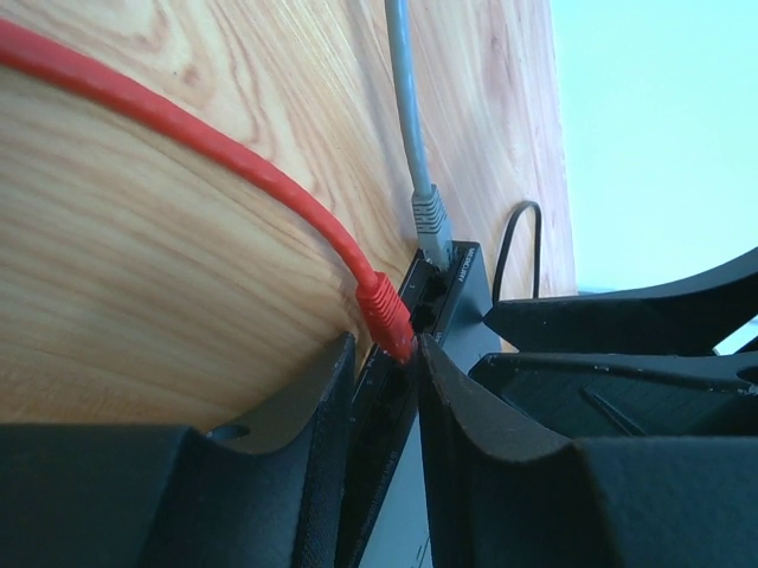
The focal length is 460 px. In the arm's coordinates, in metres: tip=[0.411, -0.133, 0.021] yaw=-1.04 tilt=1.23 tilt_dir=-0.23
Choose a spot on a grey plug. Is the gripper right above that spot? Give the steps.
Grey plug: at (431, 221)
Where the gripper would land: (383, 350)
Gap right in the image ≈ 0.026 m
Gap up in the image ≈ 0.043 m
Image right, in the arm's axes = (cos(yaw), sin(yaw)) = (cos(-1.04), sin(-1.04)) = (0.506, -0.862)
Image up, in the arm's axes = (-sin(yaw), cos(yaw)) = (0.862, 0.506)
Move = gap right · image right + gap up · image up = 0.026 · (0.506, -0.862) + 0.043 · (0.862, 0.506) = (0.050, -0.001) m
Goal = tip + move = (0.411, -0.133) + (0.050, -0.001) = (0.461, -0.134) m
Distance to move = √(0.050² + (-0.001)²) = 0.050 m
Lined up (within 0.02 m)? 0.050 ≥ 0.02, so no
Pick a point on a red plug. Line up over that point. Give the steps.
Red plug: at (385, 310)
Where the gripper would land: (383, 350)
Gap right in the image ≈ -0.004 m
Gap up in the image ≈ 0.014 m
Image right, in the arm's axes = (cos(yaw), sin(yaw)) = (cos(-1.04), sin(-1.04)) = (0.506, -0.862)
Image up, in the arm's axes = (-sin(yaw), cos(yaw)) = (0.862, 0.506)
Move = gap right · image right + gap up · image up = -0.004 · (0.506, -0.862) + 0.014 · (0.862, 0.506) = (0.010, 0.011) m
Goal = tip + move = (0.411, -0.133) + (0.010, 0.011) = (0.421, -0.122) m
Distance to move = √(0.010² + 0.011²) = 0.015 m
Lined up before the move (within 0.02 m)? 0.015 < 0.02, so yes
